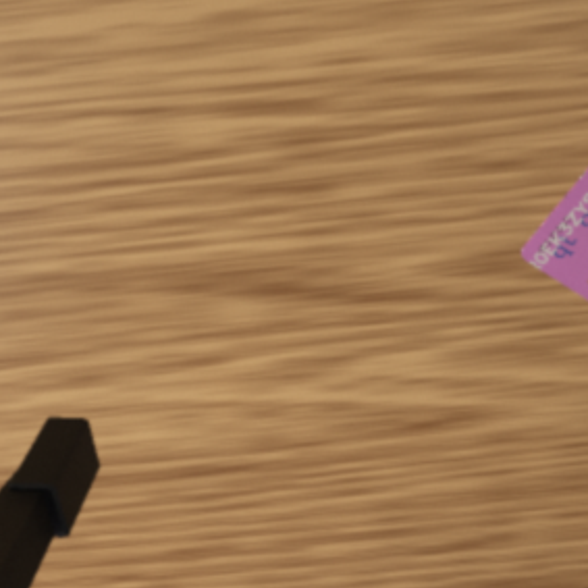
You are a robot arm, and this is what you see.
How far does the point at (370, 131) lie from the point of view of this shot? Answer in a sentence.
From where the picture was taken, the point at (370, 131) is about 23.0 cm away.
How far off is the point at (535, 7) from the point at (368, 460)? Answer in a sentence.
A string stretched from the point at (368, 460) to the point at (535, 7) would measure 16.6 cm.
Tell me the distance from the camera to the point at (368, 460). Answer in a sentence.
The depth of the point at (368, 460) is 28.9 cm.
Roughly how far is the point at (370, 131) from the point at (437, 163) in the actual scene? Answer in a sentence.
The straight-line distance between the point at (370, 131) and the point at (437, 163) is 2.2 cm.
Check: the point at (437, 163) nearer than 31 cm to camera? (Y/N)
Y
In terms of depth, which comes first from the camera: the point at (576, 503) or the point at (535, 7)? Answer in a sentence.
Checking the point at (576, 503) against the point at (535, 7), the one with less depth is the point at (535, 7).
